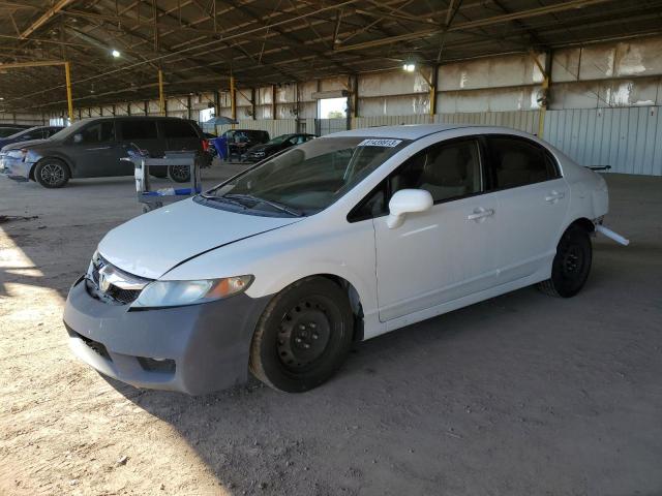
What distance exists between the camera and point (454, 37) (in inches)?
714

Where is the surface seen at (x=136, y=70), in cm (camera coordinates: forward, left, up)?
(3011, 1076, 979)

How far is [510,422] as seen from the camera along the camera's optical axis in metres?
2.74

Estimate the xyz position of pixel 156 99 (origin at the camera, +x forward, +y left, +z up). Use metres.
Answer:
(43.19, 13.80, 11.75)

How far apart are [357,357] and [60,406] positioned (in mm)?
1715

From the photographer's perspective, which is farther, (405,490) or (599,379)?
(599,379)

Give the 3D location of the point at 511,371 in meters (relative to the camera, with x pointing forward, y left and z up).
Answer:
(3.30, -1.09, -0.75)

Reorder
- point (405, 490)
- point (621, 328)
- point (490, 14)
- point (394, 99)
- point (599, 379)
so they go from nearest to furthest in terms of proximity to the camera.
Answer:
point (405, 490) → point (599, 379) → point (621, 328) → point (490, 14) → point (394, 99)

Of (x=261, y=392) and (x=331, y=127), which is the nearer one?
(x=261, y=392)

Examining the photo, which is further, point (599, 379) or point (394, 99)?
point (394, 99)

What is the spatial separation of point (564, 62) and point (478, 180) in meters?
17.0

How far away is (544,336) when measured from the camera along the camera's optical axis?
3.82 metres

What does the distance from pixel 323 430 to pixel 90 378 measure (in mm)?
1476

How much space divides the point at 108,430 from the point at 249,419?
686mm

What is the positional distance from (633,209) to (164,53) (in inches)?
811

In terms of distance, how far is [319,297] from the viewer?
2951 millimetres

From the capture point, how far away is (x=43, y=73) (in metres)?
35.2

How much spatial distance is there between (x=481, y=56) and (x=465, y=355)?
1917 centimetres

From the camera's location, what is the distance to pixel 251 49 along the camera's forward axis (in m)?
23.2

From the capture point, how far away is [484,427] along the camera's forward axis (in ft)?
8.84

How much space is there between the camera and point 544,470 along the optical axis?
2.36m

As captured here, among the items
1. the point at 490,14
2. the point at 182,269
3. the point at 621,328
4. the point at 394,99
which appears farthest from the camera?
the point at 394,99

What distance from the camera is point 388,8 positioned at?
14836 mm
